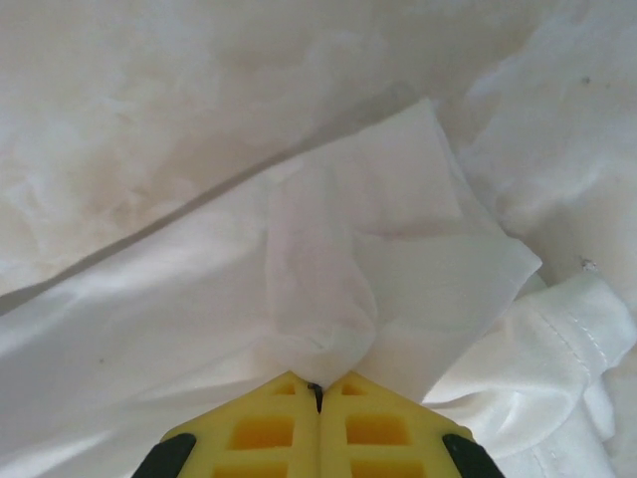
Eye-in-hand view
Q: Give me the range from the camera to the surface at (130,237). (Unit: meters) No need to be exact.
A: Around 0.15 meters.
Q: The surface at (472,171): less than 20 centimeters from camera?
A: Yes.
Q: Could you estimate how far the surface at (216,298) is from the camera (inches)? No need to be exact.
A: Around 6 inches.
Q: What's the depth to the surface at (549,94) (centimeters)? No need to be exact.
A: Around 12 centimeters.
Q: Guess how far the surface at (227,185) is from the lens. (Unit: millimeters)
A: Around 138 millimeters.
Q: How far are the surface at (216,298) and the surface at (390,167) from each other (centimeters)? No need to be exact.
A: Around 8 centimeters.
